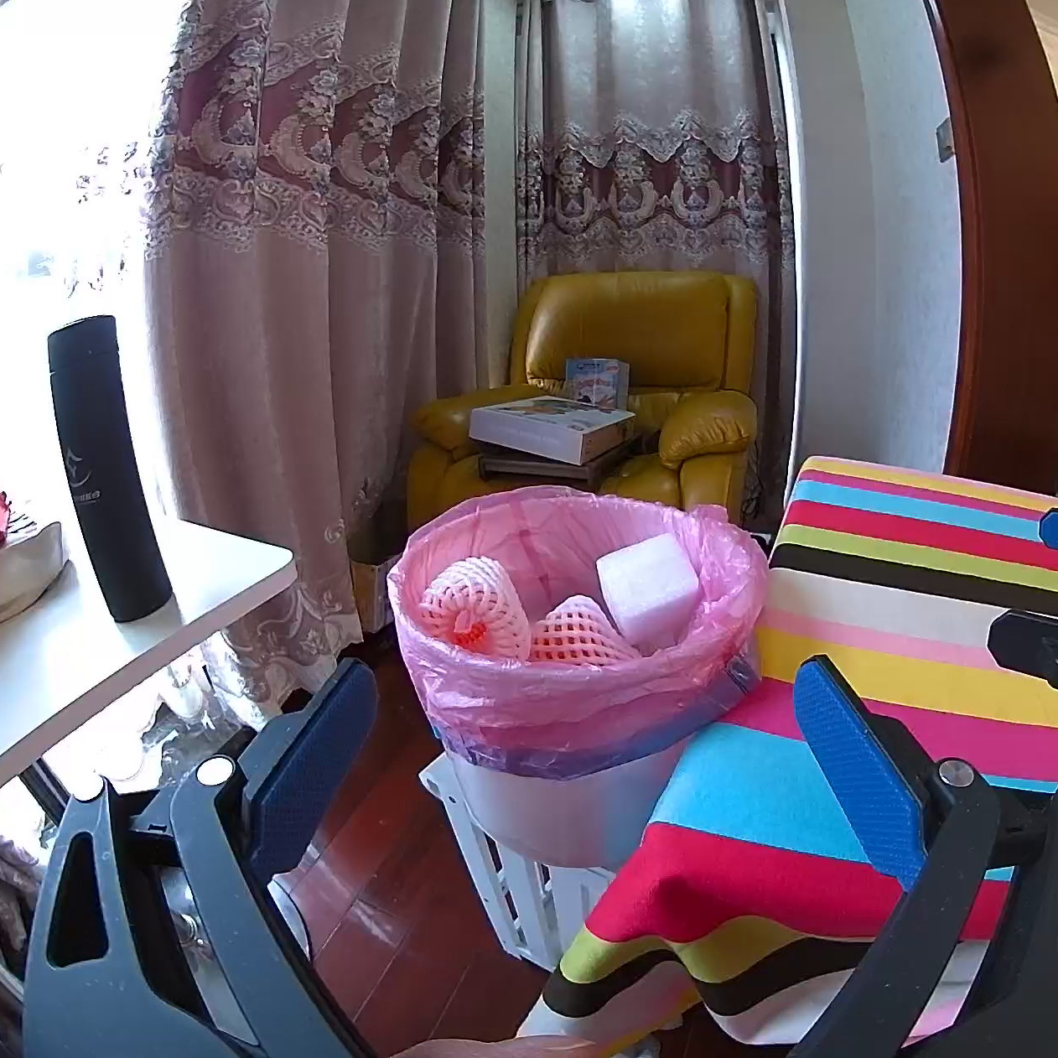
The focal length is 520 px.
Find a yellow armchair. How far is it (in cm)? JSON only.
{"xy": [671, 334], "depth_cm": 158.3}
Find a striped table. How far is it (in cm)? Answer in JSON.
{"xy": [915, 639], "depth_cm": 28.3}
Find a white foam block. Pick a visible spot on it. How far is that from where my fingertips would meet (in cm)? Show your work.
Where the fingertips would meet: at (583, 655), depth ≈ 13.1 cm
White foam block: at (651, 588), depth ≈ 34.9 cm
Ahead = object depth − fingertip depth = 34.9 − 13.1 = 21.8 cm
Right of the fingertips ≈ 4.6 cm
Down from the fingertips ≈ 1.2 cm
Distance = √(ahead² + right² + down²) = √(21.8² + 4.6² + 1.2²) = 22.3 cm
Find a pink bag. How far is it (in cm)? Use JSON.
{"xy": [579, 681], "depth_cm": 22.9}
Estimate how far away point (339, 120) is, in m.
0.888
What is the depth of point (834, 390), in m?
1.570
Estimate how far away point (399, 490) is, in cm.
142.8
